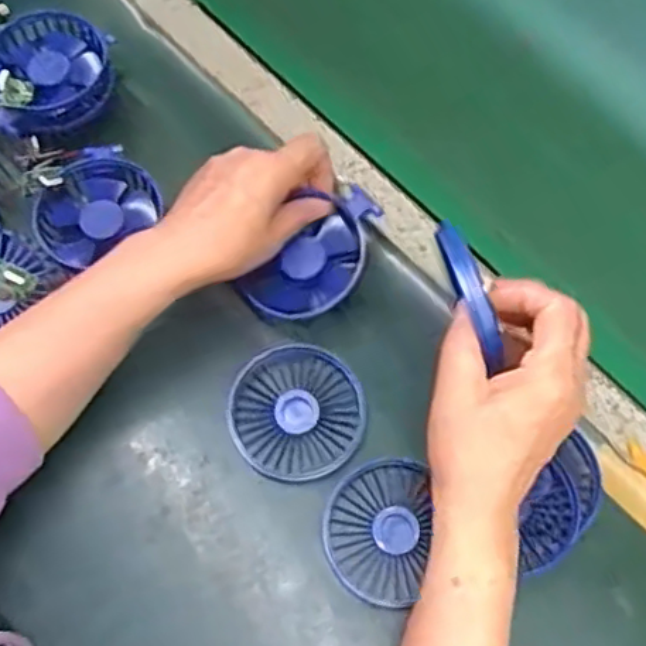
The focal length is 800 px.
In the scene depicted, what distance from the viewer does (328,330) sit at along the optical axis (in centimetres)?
57.8

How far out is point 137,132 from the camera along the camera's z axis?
2.143 ft

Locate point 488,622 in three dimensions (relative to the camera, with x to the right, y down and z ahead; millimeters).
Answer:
(81, 147, 396)

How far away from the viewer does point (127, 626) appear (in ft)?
1.624

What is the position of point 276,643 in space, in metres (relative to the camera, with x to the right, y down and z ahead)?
(-0.029, 0.195, 0.490)

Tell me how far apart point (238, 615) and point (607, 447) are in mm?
257

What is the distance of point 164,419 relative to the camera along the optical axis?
552 mm

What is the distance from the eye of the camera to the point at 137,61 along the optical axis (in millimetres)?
665

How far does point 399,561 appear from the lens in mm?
497

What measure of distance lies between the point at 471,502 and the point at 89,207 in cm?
35.8

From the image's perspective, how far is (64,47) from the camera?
623 mm

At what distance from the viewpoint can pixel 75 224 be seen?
0.585m

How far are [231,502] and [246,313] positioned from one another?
0.142 m

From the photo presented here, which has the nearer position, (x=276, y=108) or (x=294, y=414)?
(x=294, y=414)

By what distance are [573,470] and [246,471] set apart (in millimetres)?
209

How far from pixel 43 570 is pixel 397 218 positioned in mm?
341

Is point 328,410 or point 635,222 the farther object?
point 635,222

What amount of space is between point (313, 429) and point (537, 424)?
17.8 cm

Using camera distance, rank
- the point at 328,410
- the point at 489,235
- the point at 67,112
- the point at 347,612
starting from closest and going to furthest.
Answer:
the point at 347,612, the point at 328,410, the point at 67,112, the point at 489,235

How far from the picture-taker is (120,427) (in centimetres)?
55.6

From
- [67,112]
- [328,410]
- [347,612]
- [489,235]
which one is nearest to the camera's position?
[347,612]

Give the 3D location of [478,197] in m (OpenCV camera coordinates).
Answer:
(0.134, -0.108, 0.695)
